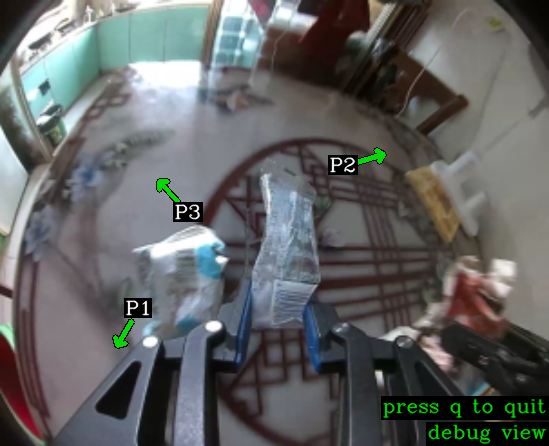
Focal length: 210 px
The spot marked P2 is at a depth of 32.5 centimeters.
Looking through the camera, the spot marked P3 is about 18.4 centimeters away.
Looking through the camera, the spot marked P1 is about 11.6 centimeters away.
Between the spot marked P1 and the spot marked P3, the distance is 15.7 centimeters.
